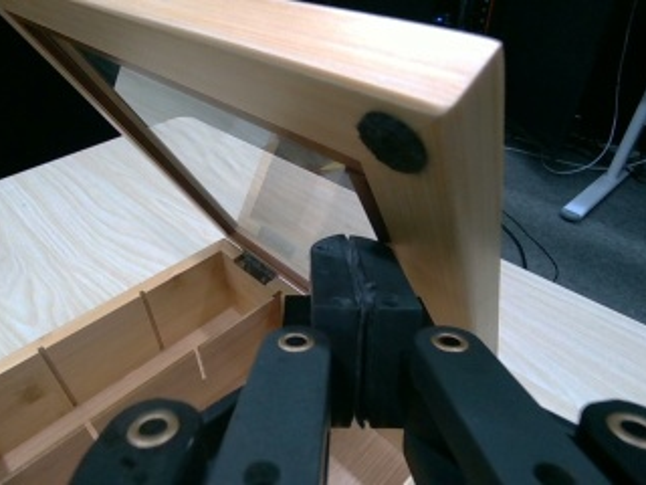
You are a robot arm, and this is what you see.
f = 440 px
Prompt: the depth at the spot at pixel (533, 67), in cm?
Response: 185.6cm

Prompt: the depth at the spot at pixel (388, 449), in cm?
Response: 28.9cm

Prompt: the depth at the spot at pixel (89, 326), in cm?
Response: 28.4cm

Prompt: the depth at the spot at pixel (136, 397), in cm?
Response: 24.8cm

Prompt: the depth at the spot at pixel (122, 201), in cm?
Response: 53.1cm

Prompt: the depth at the spot at pixel (75, 382), in cm?
Response: 29.7cm

